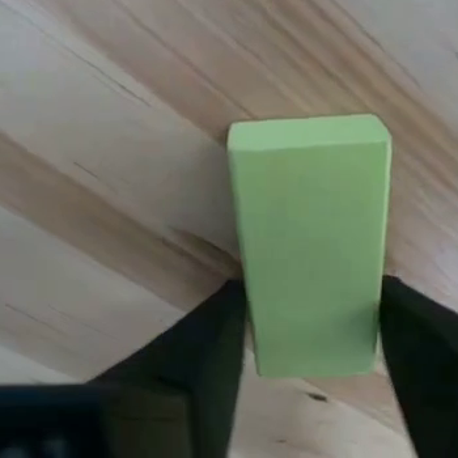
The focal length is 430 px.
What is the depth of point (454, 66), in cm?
7.9
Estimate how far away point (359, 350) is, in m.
0.100
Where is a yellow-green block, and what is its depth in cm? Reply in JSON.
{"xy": [309, 164], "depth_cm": 7.5}
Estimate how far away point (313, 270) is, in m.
0.088
